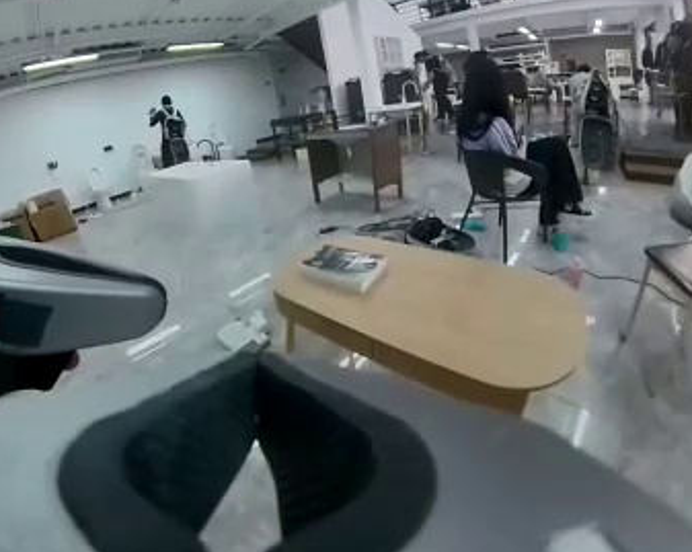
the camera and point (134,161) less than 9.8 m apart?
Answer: yes
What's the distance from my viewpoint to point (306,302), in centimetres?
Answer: 100.4 cm
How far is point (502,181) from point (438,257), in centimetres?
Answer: 87.7 cm
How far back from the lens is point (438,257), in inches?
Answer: 45.9 in
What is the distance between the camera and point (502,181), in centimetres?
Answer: 169.0 cm
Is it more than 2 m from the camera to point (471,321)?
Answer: no
